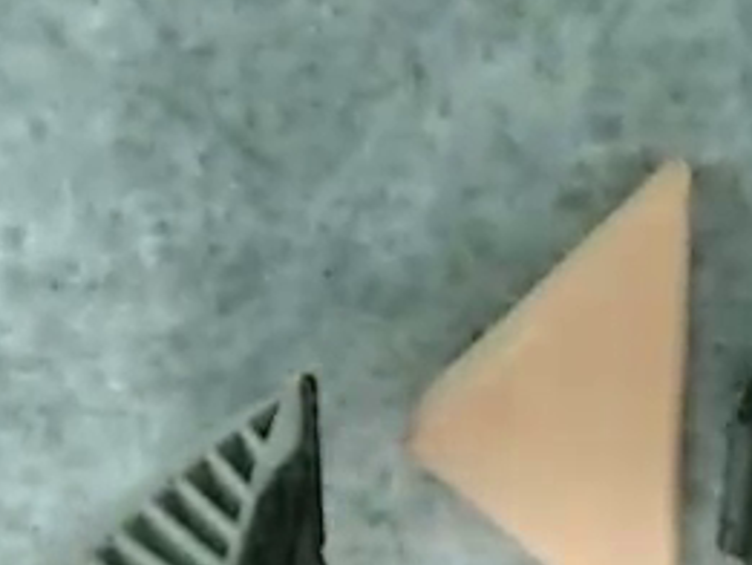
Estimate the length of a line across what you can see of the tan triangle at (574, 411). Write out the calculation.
Real size ≈ 2.4 cm
Endpoints: (420, 406), (682, 416)
Size in pixels = sqrt((682 - 420)^2 + (416 - 406)^2) = 262 px
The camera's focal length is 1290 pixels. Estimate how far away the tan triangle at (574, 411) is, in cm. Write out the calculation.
Distance = focal length * real size / size in pixels = 1290 * 2.4 / 262 = 11.8 cm
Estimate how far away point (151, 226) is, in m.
0.119
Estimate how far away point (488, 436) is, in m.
0.118
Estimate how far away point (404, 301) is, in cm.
12.1
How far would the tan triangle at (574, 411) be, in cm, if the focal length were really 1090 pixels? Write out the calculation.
Distance = focal length * real size / size in pixels = 1090 * 2.4 / 262 = 10.0 cm
